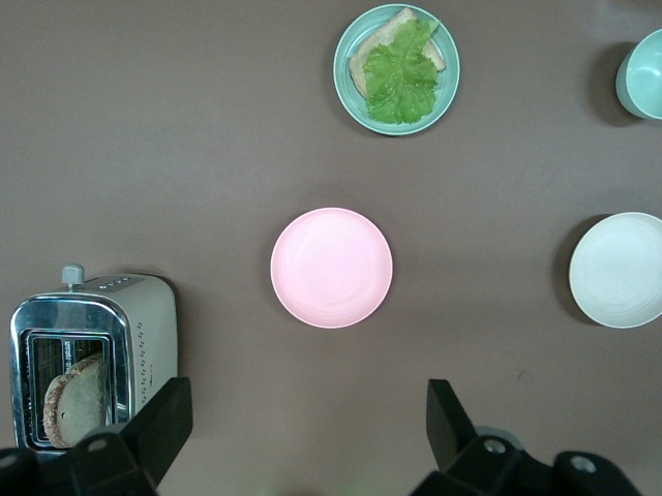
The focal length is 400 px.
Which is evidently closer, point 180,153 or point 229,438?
point 180,153

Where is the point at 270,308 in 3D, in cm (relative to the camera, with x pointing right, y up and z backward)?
(-10.9, -9.6, -68.5)

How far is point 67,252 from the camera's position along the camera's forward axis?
0.664 m

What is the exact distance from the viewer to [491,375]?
2.319 ft

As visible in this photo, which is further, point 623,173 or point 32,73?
point 623,173

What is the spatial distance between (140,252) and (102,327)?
0.628 feet

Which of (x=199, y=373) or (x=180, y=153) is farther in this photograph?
(x=199, y=373)

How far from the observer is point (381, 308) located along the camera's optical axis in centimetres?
68.9

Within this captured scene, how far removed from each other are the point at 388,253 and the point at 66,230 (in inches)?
21.03

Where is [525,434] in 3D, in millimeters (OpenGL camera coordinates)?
(348, -331, -721)

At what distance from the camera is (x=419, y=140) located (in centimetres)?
65.9

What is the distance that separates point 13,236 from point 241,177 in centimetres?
39.0

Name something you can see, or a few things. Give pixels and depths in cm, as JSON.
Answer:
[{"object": "pink plate", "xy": [331, 267], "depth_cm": 67.5}]

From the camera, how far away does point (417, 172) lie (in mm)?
665

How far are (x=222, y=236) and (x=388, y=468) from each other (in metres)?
0.509

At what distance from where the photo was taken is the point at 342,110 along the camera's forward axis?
65.1 centimetres

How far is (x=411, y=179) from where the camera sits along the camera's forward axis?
666mm

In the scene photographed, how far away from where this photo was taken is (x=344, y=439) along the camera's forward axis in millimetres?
713
